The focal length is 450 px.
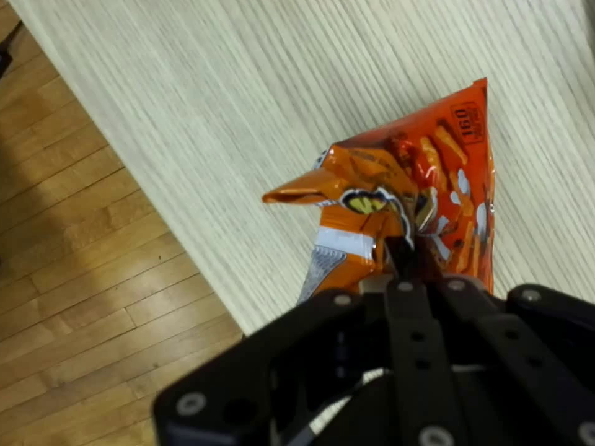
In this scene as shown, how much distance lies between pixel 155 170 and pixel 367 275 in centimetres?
16.5

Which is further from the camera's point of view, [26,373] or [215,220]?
[26,373]

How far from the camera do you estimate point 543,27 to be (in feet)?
0.719

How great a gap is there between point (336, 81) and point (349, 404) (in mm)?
188

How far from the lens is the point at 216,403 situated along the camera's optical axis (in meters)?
0.088

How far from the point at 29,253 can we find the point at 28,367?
31.8 cm

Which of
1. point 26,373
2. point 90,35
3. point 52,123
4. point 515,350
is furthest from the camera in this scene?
point 26,373

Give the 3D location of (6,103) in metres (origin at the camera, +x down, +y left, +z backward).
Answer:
(-0.268, 0.650, -1.058)

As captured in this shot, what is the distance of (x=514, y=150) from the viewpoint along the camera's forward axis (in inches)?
9.27

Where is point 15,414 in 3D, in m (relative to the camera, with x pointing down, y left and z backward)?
(0.518, 0.757, -1.271)

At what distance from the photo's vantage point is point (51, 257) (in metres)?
1.133

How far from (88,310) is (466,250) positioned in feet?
3.810

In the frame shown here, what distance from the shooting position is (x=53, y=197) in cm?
109.1

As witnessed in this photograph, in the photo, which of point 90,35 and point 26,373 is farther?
point 26,373

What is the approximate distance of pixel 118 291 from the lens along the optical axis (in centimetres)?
112.5

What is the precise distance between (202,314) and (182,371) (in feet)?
0.555

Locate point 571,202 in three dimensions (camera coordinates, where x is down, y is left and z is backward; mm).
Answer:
(-11, -148, -238)

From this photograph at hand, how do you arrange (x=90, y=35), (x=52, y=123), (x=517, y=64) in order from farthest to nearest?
(x=52, y=123)
(x=90, y=35)
(x=517, y=64)

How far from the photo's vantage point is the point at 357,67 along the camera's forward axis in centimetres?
23.7

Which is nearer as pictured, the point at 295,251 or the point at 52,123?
the point at 295,251

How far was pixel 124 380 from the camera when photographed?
1187 mm

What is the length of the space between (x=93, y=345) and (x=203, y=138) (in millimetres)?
1085

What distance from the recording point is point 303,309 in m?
0.118
